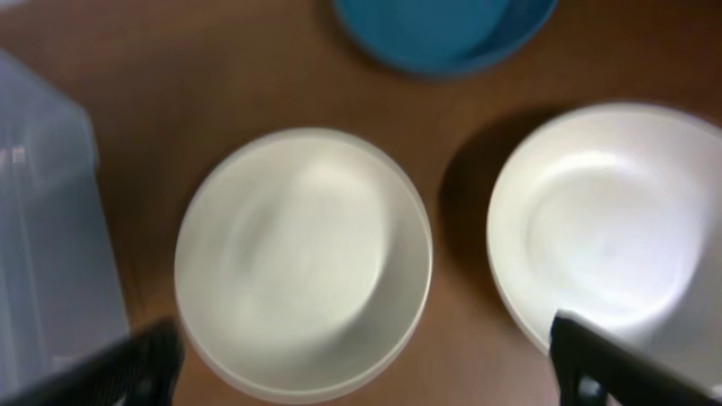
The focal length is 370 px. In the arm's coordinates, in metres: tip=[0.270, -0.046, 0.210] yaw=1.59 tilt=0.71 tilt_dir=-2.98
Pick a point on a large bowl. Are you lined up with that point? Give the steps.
Large bowl: pixel (305, 247)
Where the gripper would land if lowered vertically: (390, 314)
Error right in the picture ≈ -0.074 m
Error up in the picture ≈ 0.056 m
Picture right, in the arm's axes = (cos(yaw), sin(yaw)) = (cos(1.59), sin(1.59)) = (-0.019, 1.000)
Picture up, in the arm's axes = (-sin(yaw), cos(yaw)) = (-1.000, -0.019)
Move = error right × picture right + error up × picture up = -0.074 × (-0.019, 1.000) + 0.056 × (-1.000, -0.019) = (-0.055, -0.075) m
Target = tip + move = (0.270, -0.046) + (-0.055, -0.075) = (0.215, -0.121) m
Length of the move = √((-0.055)² + (-0.075)²) = 0.093 m
Lined up (within 0.02 m)? 0.093 ≥ 0.02, so no
